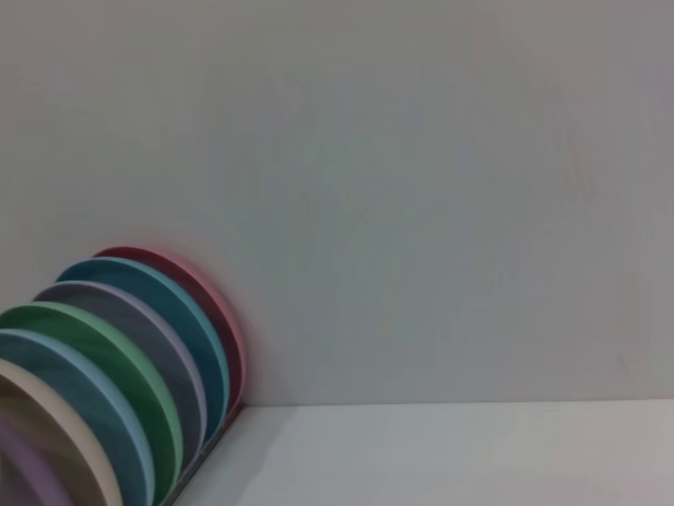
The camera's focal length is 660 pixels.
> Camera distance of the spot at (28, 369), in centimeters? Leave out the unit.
46.9
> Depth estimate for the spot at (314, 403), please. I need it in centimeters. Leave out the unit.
61.4
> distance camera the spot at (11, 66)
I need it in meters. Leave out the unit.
0.565
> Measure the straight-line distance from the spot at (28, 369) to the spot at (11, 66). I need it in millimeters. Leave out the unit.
265
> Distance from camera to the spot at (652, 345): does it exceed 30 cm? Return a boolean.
True
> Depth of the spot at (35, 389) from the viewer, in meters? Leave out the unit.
0.432
